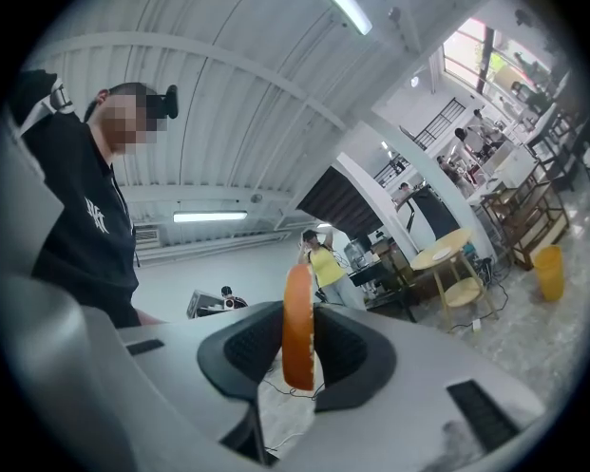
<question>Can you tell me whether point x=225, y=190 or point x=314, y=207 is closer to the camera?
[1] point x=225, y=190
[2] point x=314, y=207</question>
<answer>1</answer>
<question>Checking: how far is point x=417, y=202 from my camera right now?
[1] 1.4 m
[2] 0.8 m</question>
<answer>1</answer>
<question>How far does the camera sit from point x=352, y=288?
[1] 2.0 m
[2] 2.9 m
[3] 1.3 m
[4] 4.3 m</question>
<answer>3</answer>
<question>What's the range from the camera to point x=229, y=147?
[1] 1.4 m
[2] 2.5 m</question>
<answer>1</answer>
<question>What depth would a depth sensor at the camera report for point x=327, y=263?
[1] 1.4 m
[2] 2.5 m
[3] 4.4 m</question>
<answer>1</answer>
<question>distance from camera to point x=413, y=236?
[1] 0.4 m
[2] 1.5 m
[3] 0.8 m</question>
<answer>2</answer>
